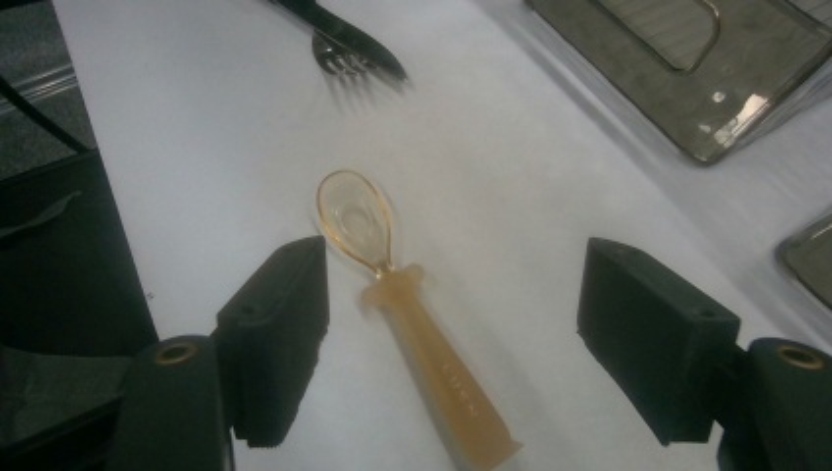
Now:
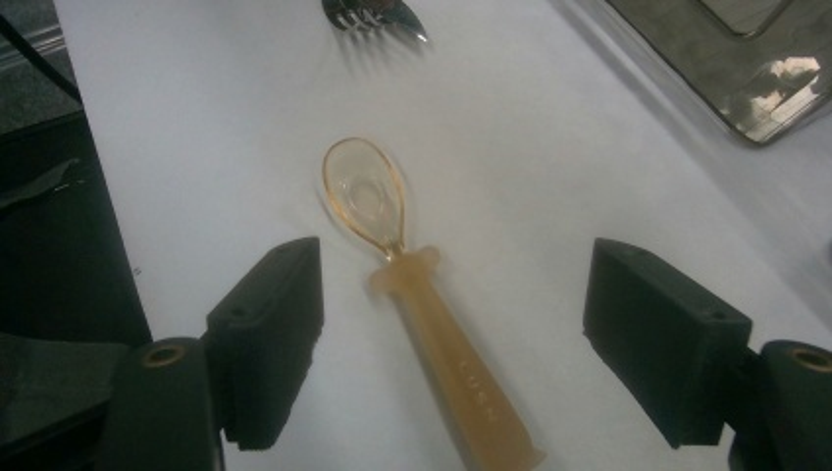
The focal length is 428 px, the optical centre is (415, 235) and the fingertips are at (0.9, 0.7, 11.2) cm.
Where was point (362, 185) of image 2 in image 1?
[352, 212]
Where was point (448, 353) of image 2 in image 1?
[432, 358]
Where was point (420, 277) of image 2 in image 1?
[407, 292]
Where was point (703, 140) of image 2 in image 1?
[657, 161]
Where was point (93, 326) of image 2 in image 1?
[101, 346]
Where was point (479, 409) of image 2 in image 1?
[461, 406]
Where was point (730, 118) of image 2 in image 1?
[680, 141]
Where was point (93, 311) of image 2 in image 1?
[101, 333]
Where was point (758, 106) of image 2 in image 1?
[702, 130]
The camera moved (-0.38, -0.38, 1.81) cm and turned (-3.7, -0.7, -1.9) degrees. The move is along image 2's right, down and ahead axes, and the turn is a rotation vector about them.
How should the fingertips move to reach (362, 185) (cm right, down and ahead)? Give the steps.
Same point in image 1: (352, 212)
Lens distortion: small
With the camera's turn undone = (352, 212) rotated by (3.7, 0.7, 1.9) degrees = (358, 182)
Parallax in x = 358 − 362 = -4 px, too small to triangulate
Depth ≈ 17.7 cm
Right of the camera = (x − centre x) × depth ÷ focal length = (362 − 415) × 17.7 ÷ 428 = -2.2 cm
Down from the camera = (y − centre y) × depth ÷ focal length = (185 − 235) × 17.7 ÷ 428 = -2.1 cm
Offset = (right, down, depth) − fingertips = (-2.2, -2.1, 17.7) − (0.9, 0.7, 11.2) = (-3.1, -2.8, 6.5) cm
Between the fingers? no
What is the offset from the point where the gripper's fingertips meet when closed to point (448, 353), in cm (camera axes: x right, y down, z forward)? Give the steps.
Same point in image 1: (432, 358)
Lens distortion: small
With the camera's turn undone = (432, 358) rotated by (3.7, 0.7, 1.9) degrees = (433, 329)
Parallax in y = 329 − 353 = -24 px
Pixels from centre = 329 − 235 = 94 px
Depth = (focal length × move down − pixels from centre × move ahead) ÷ parallax = (428 × (-0.38) − 94 × 1.81) ÷ (-24) = (-162.64 − 170.14) ÷ (-24) = -332.78 ÷ (-24) = 13.9 cm
Right of the camera = (x − centre x) × depth ÷ focal length = (448 − 415) × 13.9 ÷ 428 = 1.1 cm
Down from the camera = (y − centre y) × depth ÷ focal length = (353 − 235) × 13.9 ÷ 428 = 3.8 cm
Offset = (right, down, depth) − fingertips = (1.1, 3.8, 13.9) − (0.9, 0.7, 11.2) = (0.2, 3.1, 2.7) cm
Between the fingers? no
